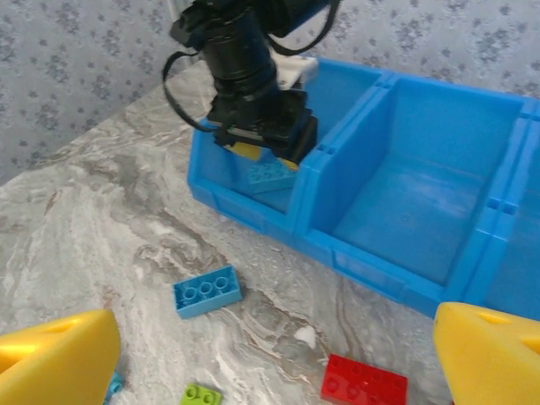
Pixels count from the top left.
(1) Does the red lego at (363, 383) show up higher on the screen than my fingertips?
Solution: No.
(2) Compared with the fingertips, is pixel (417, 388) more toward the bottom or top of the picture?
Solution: Pixel (417, 388) is nearer the bottom of the picture than the fingertips.
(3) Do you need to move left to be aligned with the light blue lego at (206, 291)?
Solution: yes
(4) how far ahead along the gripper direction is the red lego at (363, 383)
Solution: Close to 11.2 cm.
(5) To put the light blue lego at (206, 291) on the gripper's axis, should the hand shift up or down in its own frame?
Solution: It's down.
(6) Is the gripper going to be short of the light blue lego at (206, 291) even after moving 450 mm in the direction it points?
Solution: no
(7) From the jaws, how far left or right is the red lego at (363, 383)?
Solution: I'd say 7.2 cm to the right.
